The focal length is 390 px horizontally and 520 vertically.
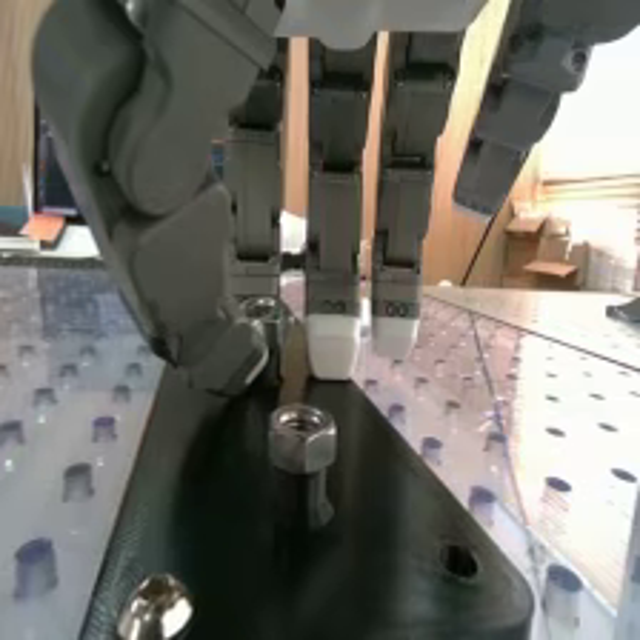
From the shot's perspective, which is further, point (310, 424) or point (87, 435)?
point (87, 435)

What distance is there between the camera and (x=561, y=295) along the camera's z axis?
0.57 m

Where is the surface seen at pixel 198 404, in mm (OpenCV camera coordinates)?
(-38, 19, 118)

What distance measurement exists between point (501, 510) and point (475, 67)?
3.46 metres

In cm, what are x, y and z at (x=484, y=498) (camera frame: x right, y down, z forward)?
(4.1, 3.5, 10.0)

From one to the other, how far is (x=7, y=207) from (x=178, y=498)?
2.88m

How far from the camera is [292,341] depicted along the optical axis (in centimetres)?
18.9

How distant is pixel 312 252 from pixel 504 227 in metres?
3.50

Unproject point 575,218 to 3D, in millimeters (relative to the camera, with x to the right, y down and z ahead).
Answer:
(1927, -581, 2974)

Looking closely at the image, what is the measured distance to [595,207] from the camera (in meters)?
2.86

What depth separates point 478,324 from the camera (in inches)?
12.31

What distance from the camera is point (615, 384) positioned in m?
0.20

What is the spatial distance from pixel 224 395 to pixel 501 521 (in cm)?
8.1

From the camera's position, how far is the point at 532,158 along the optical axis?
10.917 ft

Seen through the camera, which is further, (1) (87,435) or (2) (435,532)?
(1) (87,435)

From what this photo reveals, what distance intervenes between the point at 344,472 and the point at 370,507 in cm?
1.2

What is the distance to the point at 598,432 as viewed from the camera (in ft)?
0.46

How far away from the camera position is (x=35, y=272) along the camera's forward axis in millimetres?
390

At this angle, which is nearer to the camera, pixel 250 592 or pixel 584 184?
pixel 250 592

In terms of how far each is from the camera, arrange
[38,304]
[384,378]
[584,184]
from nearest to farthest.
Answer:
[384,378]
[38,304]
[584,184]

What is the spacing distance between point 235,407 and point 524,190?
372.9cm

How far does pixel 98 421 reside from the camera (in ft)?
0.40

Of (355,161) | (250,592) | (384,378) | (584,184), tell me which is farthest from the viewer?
(584,184)
